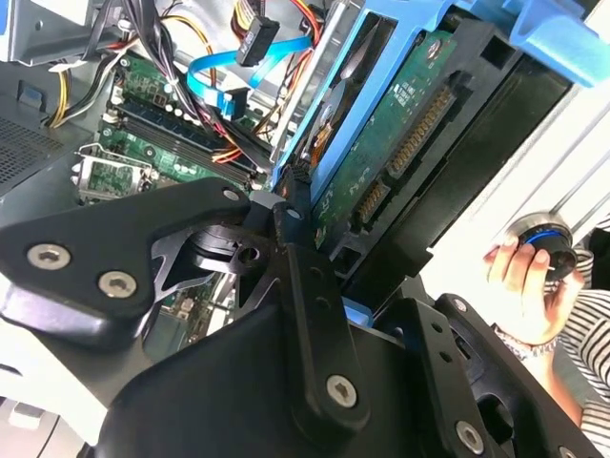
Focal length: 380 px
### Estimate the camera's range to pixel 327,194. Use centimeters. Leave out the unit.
13.1

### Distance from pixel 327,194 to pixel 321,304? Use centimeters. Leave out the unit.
5.7

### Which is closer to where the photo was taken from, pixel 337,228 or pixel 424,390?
pixel 424,390

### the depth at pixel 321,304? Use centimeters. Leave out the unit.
8.2

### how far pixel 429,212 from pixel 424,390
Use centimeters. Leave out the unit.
4.6

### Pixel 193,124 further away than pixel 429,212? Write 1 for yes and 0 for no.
1

